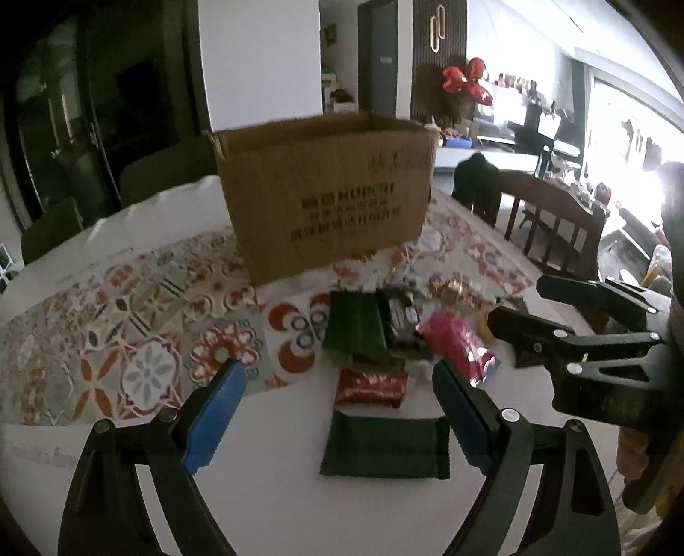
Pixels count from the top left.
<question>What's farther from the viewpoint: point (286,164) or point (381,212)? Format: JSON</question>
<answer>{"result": "point (381,212)"}</answer>
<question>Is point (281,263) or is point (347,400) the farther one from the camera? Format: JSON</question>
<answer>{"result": "point (281,263)"}</answer>
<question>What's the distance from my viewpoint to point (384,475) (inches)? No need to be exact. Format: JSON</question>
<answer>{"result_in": 6}</answer>
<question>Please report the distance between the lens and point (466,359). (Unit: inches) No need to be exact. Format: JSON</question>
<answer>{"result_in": 8}</answer>
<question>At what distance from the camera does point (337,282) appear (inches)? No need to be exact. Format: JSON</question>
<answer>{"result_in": 12}</answer>
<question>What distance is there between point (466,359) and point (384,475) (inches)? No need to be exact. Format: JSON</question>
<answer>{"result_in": 4}</answer>
